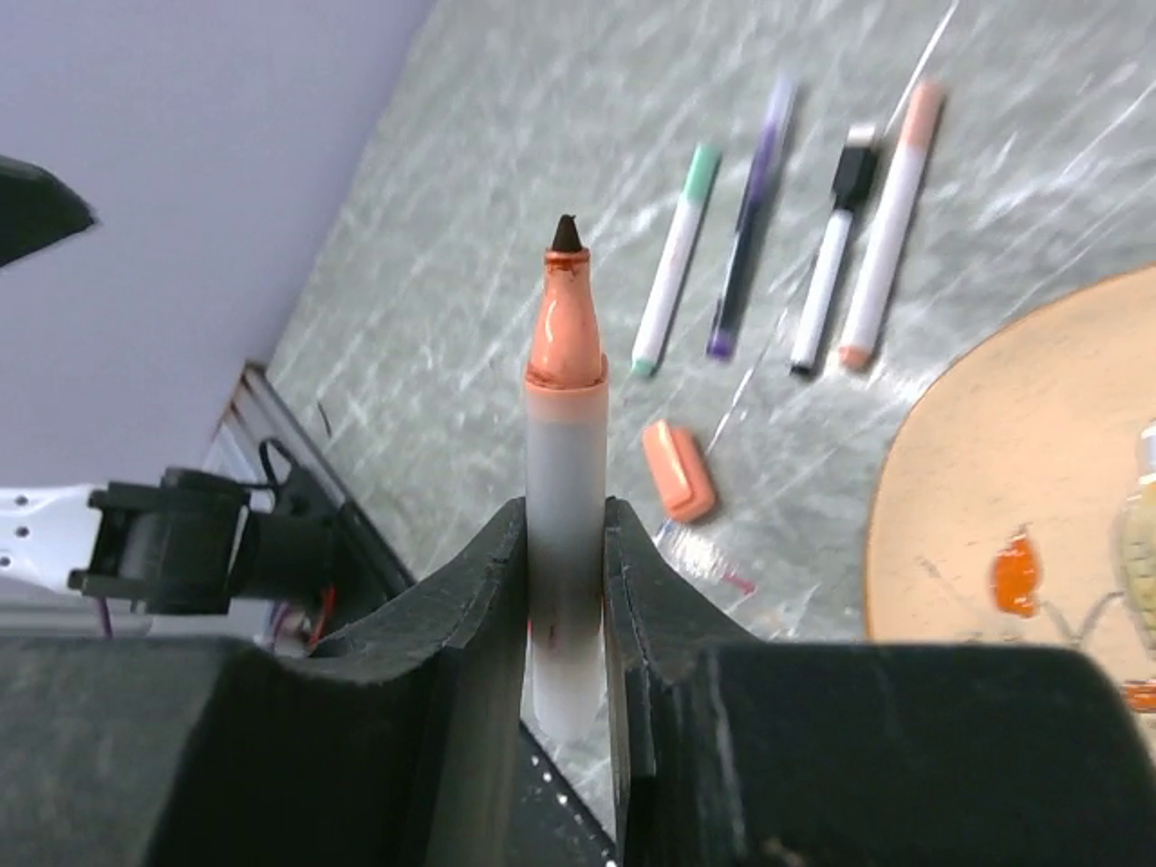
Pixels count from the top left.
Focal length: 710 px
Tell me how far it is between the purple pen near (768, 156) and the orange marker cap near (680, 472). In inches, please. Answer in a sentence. It comes to 6.2 in.
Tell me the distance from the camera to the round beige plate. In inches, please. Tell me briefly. 9.1 in.
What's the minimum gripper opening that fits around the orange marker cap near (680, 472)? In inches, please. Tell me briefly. roughly 0.9 in
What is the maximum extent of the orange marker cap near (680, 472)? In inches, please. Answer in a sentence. I'd put the orange marker cap near (680, 472) at 1.9 in.
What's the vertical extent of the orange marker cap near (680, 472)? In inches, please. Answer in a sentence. It stands 0.7 in high.
